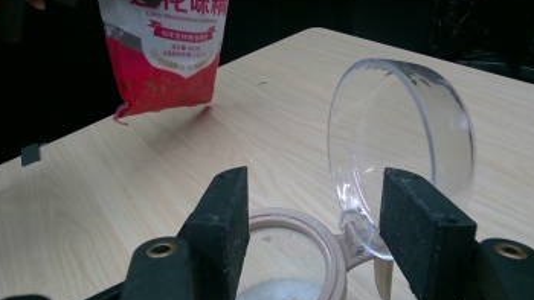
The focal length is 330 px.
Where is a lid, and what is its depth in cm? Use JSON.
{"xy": [398, 121], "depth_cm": 14.8}
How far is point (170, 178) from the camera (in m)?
0.365
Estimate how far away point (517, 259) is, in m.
0.063
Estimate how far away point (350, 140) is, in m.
0.167
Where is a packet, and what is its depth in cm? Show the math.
Position in the image: (164, 37)
Endpoints: (109, 54), (218, 54)
Size in pixels = 218 - 109 = 109 px
Physical size: about 11.7 cm
Distance from the camera = focal length * physical size / size in pixels = 330 * 11.7 / 109 = 35.4 cm
